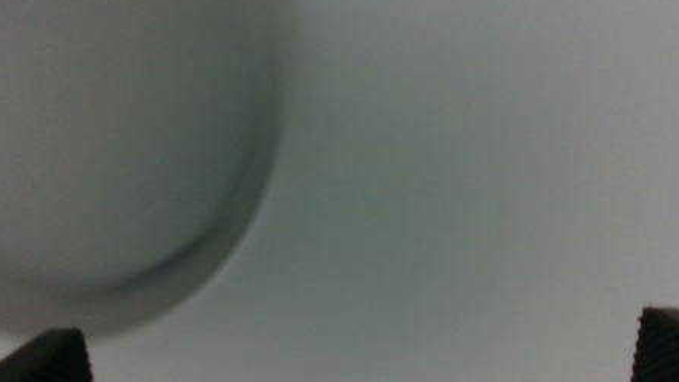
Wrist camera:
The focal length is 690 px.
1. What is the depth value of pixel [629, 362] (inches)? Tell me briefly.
Along the camera's viewing axis, pixel [629, 362] is 10.3 in out.
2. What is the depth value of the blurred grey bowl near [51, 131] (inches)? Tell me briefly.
Along the camera's viewing axis, the blurred grey bowl near [51, 131] is 11.7 in out.
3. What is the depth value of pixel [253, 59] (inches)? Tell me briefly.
Along the camera's viewing axis, pixel [253, 59] is 11.0 in out.
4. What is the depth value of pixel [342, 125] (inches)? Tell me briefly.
Along the camera's viewing axis, pixel [342, 125] is 10.8 in out.
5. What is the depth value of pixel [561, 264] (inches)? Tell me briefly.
Along the camera's viewing axis, pixel [561, 264] is 10.5 in out.
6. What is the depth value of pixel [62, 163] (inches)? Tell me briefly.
Along the camera's viewing axis, pixel [62, 163] is 11.7 in out.
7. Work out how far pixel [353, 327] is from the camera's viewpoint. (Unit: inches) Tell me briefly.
In this image, the depth of pixel [353, 327] is roughly 11.0 in.
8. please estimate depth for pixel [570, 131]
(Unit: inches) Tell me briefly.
The distance between the lens and pixel [570, 131] is 10.3 in.
